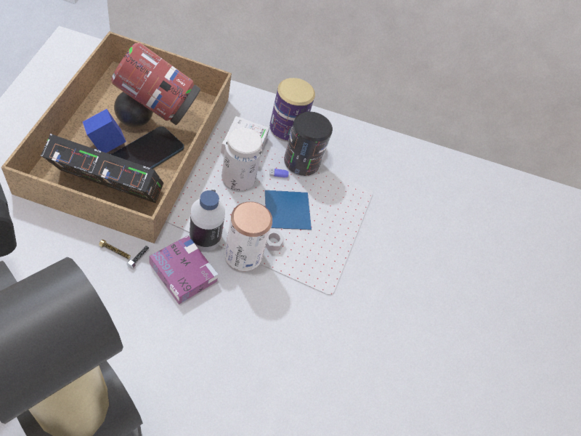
**How much further away from here is the can located at (x=290, y=105) than the bottle located at (x=207, y=221), in cm?**
16.6 cm.

**Depth to the plug located at (x=279, y=173), please. (Unit: cm)**
106.6 cm.

**How far away does point (x=176, y=73) sit from the point where this was shot, in cm?**
98.4 cm.

